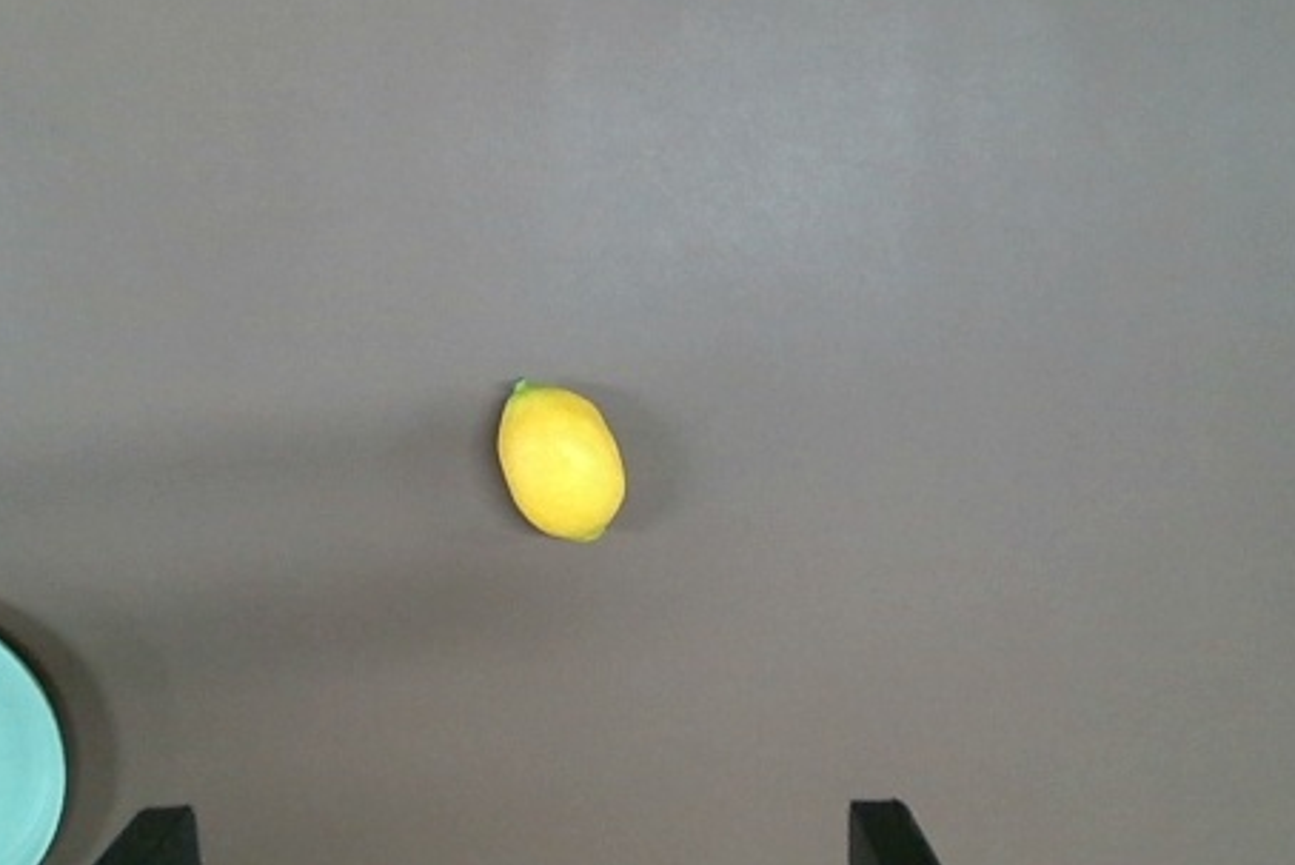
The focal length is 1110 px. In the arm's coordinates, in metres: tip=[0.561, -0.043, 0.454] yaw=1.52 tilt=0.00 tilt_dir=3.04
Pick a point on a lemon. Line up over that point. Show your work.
Lemon: at (557, 452)
Where the gripper would land: (571, 443)
Offset right in the picture ≈ -0.007 m
Offset up in the picture ≈ -0.004 m
Picture right, in the arm's axes = (cos(yaw), sin(yaw)) = (cos(1.52), sin(1.52)) = (0.051, 0.999)
Picture up, in the arm's axes = (-sin(yaw), cos(yaw)) = (-0.999, 0.051)
Move = offset right × picture right + offset up × picture up = -0.007 × (0.051, 0.999) + (-0.004) × (-0.999, 0.051) = (0.004, -0.007) m
New position = tip + move = (0.561, -0.043) + (0.004, -0.007) = (0.565, -0.050) m
Distance to move = √(0.004² + (-0.007)²) = 0.008 m
Lined up to begin with (within 0.02 m)? 0.008 < 0.02, so yes
